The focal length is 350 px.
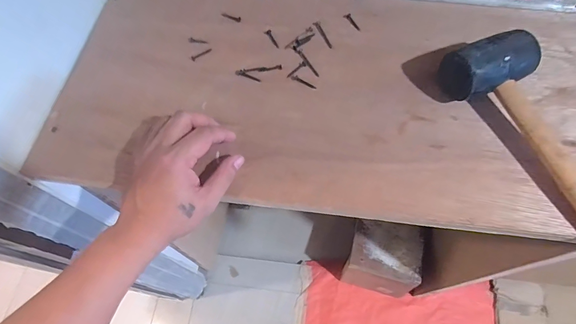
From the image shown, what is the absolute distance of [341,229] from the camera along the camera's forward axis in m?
1.243

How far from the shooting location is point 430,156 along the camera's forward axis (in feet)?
1.279

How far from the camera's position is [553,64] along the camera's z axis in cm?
43.8

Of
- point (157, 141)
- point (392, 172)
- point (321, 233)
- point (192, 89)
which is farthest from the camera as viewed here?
point (321, 233)

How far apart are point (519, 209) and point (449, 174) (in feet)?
0.253

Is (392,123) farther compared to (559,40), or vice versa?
(559,40)

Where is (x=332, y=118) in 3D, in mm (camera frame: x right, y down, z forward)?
(53, -52, 413)

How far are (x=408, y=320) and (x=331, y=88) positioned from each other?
99.7 centimetres

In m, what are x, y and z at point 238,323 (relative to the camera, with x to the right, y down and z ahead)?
(-0.165, 0.539, 1.157)

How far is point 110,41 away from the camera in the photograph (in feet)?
1.562

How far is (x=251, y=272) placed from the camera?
121.3 centimetres

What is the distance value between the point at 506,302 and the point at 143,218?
4.040 feet

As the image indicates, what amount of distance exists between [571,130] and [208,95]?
1.395ft

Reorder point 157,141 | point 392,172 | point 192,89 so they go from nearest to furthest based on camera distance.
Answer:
point 157,141 → point 392,172 → point 192,89

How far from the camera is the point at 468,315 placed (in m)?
1.127

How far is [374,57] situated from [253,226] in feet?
3.138

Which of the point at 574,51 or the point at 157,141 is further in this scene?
the point at 574,51

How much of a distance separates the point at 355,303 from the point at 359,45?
94.6 centimetres

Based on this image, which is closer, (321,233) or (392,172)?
(392,172)

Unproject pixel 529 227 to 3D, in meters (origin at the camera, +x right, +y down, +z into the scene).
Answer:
(0.247, 0.067, 0.354)

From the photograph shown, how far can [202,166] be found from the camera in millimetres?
390

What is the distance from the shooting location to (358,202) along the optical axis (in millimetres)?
367

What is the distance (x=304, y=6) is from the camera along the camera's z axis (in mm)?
492
